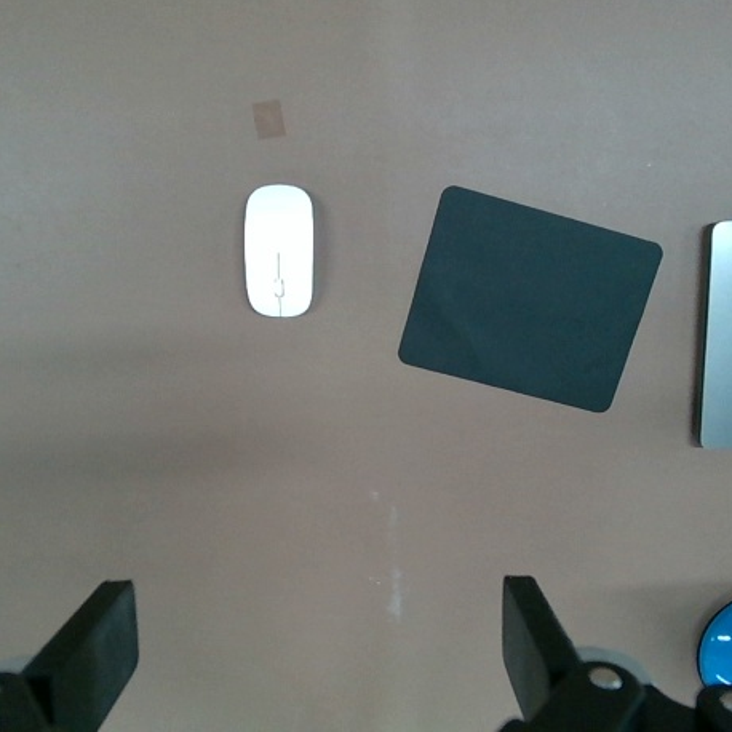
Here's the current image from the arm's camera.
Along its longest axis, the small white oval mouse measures 114 mm.
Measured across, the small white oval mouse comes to 57 mm.
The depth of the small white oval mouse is 525 mm.
